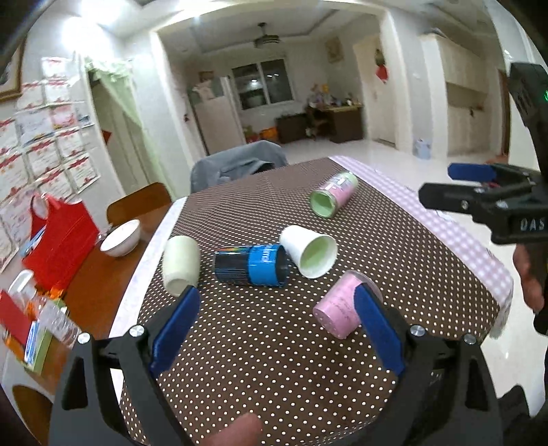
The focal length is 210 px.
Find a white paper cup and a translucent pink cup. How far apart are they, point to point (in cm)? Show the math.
White paper cup: at (312, 251), depth ≈ 32.9 cm
Translucent pink cup: at (334, 312), depth ≈ 21.5 cm
Difference across the image ≈ 5.7 cm
Depth difference = 32.9 − 21.5 = 11.4 cm
Straight-line distance = √(difference across the image² + depth difference²) = √(5.7² + 11.4²) = 12.7 cm
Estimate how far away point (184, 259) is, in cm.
34.7
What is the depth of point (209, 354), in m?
0.247
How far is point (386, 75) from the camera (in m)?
2.470
